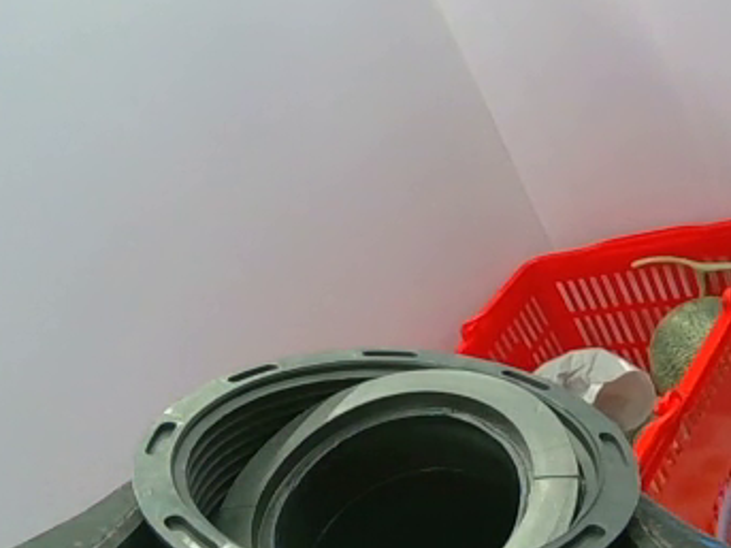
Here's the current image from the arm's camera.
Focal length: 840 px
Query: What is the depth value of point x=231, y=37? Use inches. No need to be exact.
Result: 32 inches.
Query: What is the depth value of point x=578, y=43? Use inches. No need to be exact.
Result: 34 inches.
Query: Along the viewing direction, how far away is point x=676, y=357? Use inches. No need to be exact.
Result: 31 inches.
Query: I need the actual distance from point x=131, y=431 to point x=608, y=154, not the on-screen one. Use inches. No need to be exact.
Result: 23 inches.
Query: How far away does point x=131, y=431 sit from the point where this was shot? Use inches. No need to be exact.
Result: 29 inches.
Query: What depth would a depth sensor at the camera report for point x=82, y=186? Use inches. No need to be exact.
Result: 29 inches.
